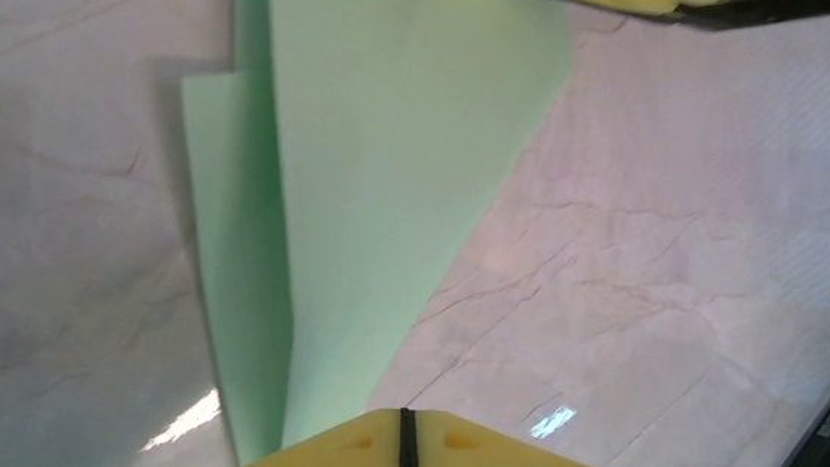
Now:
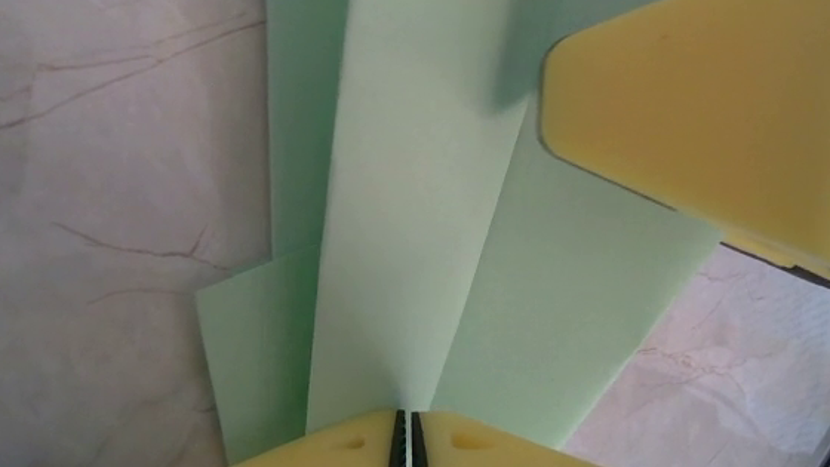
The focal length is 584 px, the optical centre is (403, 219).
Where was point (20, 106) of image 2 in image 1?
out of view
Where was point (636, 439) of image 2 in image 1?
[593, 366]
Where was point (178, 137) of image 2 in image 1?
[109, 77]
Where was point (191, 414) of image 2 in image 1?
[140, 307]
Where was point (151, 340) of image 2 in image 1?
[100, 242]
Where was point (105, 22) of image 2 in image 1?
out of view
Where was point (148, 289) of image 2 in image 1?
[94, 201]
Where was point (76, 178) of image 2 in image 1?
[25, 109]
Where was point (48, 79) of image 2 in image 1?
out of view
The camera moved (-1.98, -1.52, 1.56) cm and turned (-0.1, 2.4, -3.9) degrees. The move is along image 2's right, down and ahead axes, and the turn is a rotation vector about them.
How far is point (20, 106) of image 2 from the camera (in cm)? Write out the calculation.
Match in image 1: out of view, so can't triangulate
Depth: about 6.1 cm
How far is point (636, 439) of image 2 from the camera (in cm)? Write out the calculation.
Match in image 1: (593, 366)
Lens distortion: small
Corrected for the turn = (593, 366) rotated by (0.1, -2.4, 3.9) degrees = (556, 375)
Disparity in x = 556 - 636 = -80 px
Pixels from centre = 556 - 403 = 153 px
Depth = (focal length * move right - pixels from centre * move ahead) / disparity = (584 * (-1.98) - 153 * 1.56) / (-80) = (-1156.32 - 238.68) / (-80) = -1395 / (-80) = 17.4 cm
